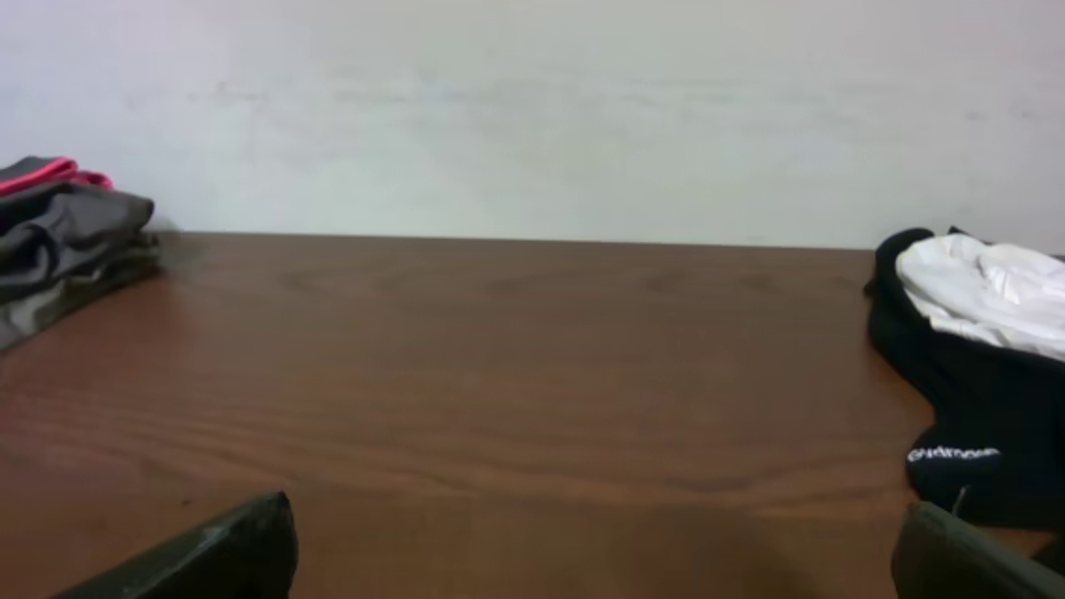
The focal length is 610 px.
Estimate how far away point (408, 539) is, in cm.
30.1
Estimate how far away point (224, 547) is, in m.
0.078
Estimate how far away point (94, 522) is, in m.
0.310
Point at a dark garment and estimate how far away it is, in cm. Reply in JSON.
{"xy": [68, 222], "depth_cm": 48.4}
